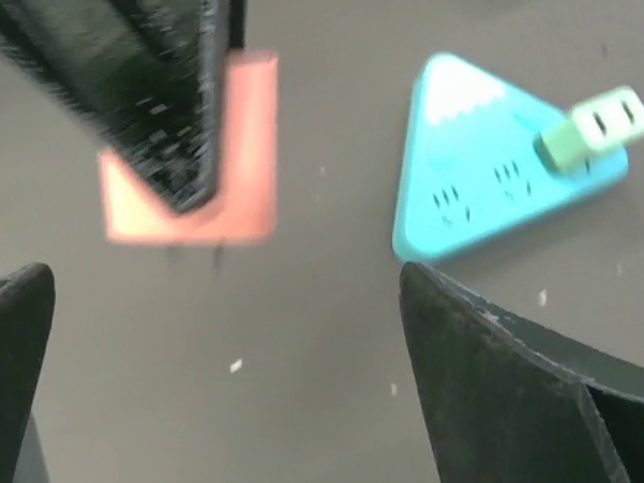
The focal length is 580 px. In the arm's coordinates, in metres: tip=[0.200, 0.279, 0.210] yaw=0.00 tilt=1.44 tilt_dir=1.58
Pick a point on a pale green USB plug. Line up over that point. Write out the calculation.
Pale green USB plug: at (608, 122)
Spot straight below the gripper: (226, 277)
Gap right in the image ≈ 0.196 m
Gap up in the image ≈ 0.136 m
Image right, in the arm's axes = (cos(yaw), sin(yaw)) = (cos(0.00), sin(0.00)) = (1.000, 0.000)
Image up, in the arm's axes = (-sin(yaw), cos(yaw)) = (0.000, 1.000)
Move = gap right × image right + gap up × image up = 0.196 × (1.000, 0.000) + 0.136 × (0.000, 1.000) = (0.196, 0.136) m
Goal = tip + move = (0.200, 0.279) + (0.196, 0.136) = (0.396, 0.415) m
Length of the move = √(0.196² + 0.136²) = 0.239 m
Lined up before moving (within 0.02 m)? 0.239 ≥ 0.02, so no
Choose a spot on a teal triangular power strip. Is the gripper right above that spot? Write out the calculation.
Teal triangular power strip: at (477, 180)
Spot straight below the gripper: (226, 277)
Gap right in the image ≈ 0.138 m
Gap up in the image ≈ 0.130 m
Image right, in the arm's axes = (cos(yaw), sin(yaw)) = (cos(0.00), sin(0.00)) = (1.000, 0.000)
Image up, in the arm's axes = (-sin(yaw), cos(yaw)) = (0.000, 1.000)
Move = gap right × image right + gap up × image up = 0.138 × (1.000, 0.000) + 0.130 × (0.000, 1.000) = (0.138, 0.130) m
Goal = tip + move = (0.200, 0.279) + (0.138, 0.130) = (0.338, 0.409) m
Length of the move = √(0.138² + 0.130²) = 0.190 m
Lined up (within 0.02 m)? 0.190 ≥ 0.02, so no
